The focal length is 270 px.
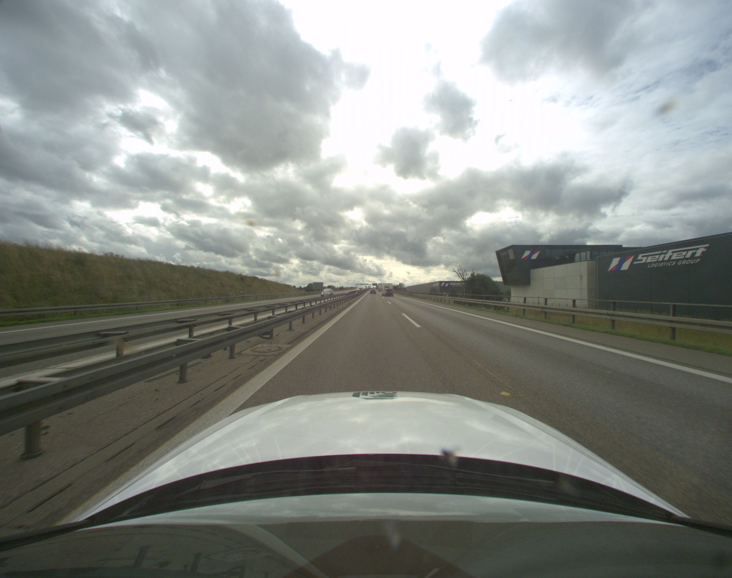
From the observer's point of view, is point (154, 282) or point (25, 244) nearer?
point (25, 244)

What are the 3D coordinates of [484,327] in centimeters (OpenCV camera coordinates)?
(432, 152, 1041)

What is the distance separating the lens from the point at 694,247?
52.2 m

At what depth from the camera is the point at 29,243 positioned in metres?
24.0

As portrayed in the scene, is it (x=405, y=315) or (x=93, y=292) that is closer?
(x=405, y=315)

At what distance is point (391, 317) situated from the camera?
14.2 m

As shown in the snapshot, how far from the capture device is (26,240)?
24.0 m

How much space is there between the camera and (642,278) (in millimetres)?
62867

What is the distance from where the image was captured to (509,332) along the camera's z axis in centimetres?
944

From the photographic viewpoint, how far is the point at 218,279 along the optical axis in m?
50.4

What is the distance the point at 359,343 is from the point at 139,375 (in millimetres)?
5027

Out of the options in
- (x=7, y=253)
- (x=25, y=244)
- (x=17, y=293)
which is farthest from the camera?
(x=25, y=244)

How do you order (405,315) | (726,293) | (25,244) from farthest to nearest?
(726,293), (25,244), (405,315)

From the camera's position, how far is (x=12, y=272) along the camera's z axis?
66.2 ft

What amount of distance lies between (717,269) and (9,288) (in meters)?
91.6

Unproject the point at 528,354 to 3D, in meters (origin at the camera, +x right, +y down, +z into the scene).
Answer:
(3.57, 1.49, 6.21)

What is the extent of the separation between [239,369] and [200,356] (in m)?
1.03

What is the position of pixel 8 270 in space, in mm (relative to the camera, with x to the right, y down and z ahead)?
(-26838, -1237, 20271)

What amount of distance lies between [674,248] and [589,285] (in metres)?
24.1

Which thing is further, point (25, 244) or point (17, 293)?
point (25, 244)

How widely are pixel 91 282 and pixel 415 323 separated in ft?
102

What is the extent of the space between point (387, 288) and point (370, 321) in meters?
42.5

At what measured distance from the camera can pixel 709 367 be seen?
516 cm
